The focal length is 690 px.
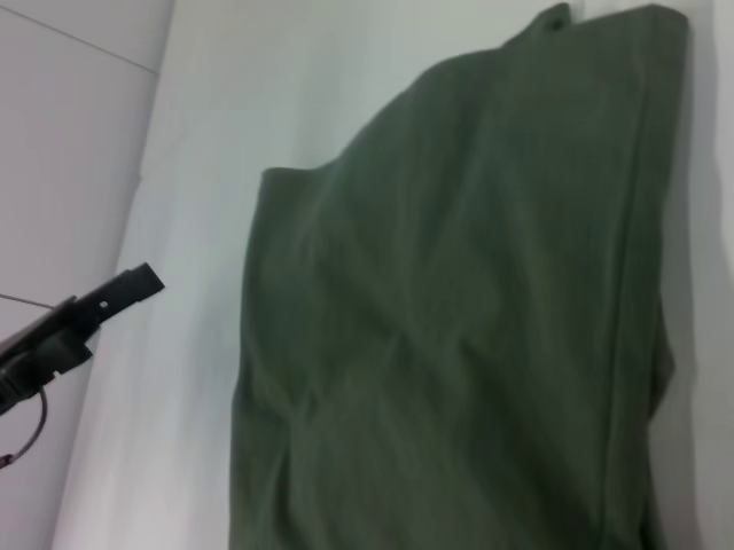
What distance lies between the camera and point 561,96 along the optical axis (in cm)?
25.0

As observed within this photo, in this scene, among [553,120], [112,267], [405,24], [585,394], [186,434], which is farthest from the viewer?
[112,267]

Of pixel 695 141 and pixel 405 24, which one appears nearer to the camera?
pixel 695 141

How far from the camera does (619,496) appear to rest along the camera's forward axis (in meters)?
0.203

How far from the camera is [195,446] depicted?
0.541 m

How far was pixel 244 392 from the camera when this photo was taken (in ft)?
1.211

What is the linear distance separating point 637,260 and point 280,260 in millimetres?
202

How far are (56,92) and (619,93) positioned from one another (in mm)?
925

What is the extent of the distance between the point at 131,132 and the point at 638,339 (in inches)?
37.62

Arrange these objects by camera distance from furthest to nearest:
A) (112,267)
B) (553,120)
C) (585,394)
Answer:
(112,267), (553,120), (585,394)

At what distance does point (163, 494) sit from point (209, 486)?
94 mm

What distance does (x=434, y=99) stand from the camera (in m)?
0.294

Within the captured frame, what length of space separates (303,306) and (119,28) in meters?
0.878

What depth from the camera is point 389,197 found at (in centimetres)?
30.4

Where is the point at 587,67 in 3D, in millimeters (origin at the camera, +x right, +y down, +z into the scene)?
(76, -75, 247)

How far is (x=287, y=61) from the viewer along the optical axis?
601 mm

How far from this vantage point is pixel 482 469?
0.230 meters

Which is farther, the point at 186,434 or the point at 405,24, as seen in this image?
the point at 186,434

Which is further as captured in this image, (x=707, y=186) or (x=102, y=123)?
(x=102, y=123)

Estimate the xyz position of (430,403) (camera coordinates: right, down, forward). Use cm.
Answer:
(2.1, 4.6, 25.4)

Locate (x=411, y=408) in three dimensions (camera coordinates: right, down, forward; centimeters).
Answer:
(1.4, 4.9, 26.1)

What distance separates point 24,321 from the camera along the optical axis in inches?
35.37

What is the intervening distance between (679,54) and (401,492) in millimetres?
181
